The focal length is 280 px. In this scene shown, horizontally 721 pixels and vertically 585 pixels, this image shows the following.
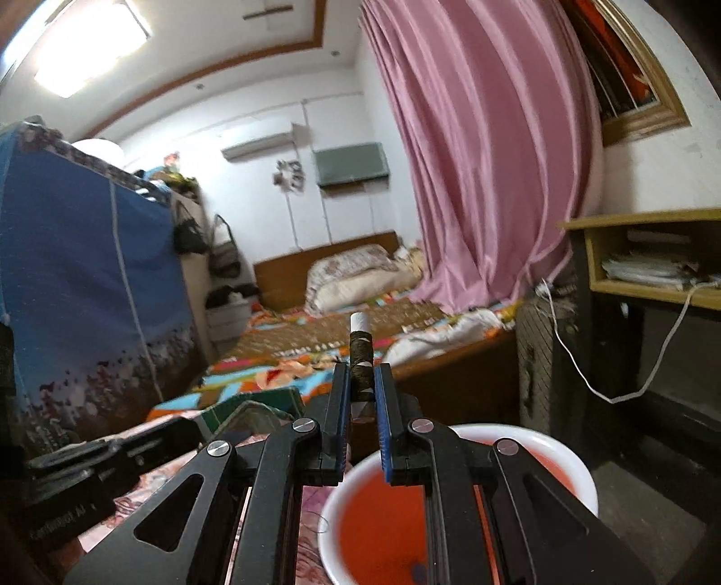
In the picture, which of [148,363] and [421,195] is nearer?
[148,363]

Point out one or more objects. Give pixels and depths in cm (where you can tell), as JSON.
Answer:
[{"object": "hanging white cable", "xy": [586, 382]}, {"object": "blue wardrobe", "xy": [81, 292]}, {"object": "white core", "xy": [360, 356], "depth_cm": 12.5}]

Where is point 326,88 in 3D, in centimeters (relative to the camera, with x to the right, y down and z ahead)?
(-35.4, -240.1, 245.2)

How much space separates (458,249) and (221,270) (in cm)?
216.6

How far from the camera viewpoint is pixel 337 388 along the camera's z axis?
9.8 cm

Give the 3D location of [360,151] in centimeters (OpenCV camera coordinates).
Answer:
(3.0, -148.9, 250.1)

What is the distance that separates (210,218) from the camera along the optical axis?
2.45m

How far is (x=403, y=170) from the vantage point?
2.19 m

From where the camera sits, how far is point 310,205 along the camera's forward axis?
2.58m

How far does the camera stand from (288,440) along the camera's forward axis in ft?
0.24

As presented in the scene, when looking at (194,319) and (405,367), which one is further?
(194,319)

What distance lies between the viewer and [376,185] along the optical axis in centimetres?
264.0

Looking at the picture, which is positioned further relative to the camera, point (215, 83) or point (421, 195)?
point (215, 83)

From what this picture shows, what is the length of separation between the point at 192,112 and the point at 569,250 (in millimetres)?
3666

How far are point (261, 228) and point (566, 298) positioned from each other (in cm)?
255.0

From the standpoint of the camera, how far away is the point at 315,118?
2.48 m

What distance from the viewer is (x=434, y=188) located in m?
1.22

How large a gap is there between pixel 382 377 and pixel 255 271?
260.9 centimetres
